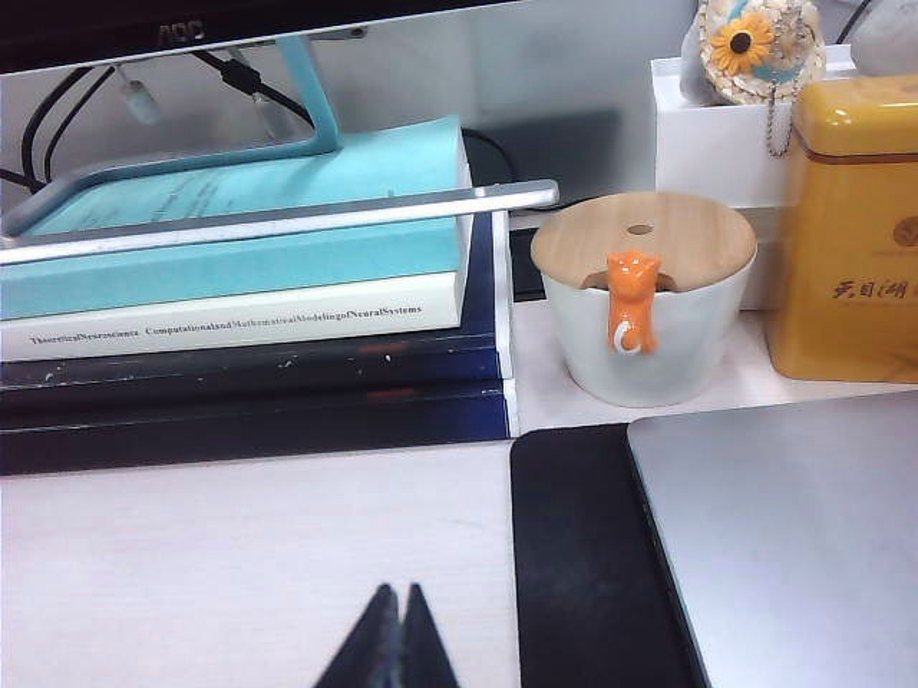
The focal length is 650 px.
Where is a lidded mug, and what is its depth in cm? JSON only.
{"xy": [644, 295], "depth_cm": 27.2}
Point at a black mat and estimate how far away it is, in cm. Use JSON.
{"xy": [581, 559], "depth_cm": 26.0}
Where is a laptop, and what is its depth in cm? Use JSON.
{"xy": [791, 532], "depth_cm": 23.7}
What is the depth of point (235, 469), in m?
0.330
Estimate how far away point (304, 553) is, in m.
0.280
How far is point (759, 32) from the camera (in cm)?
31.5
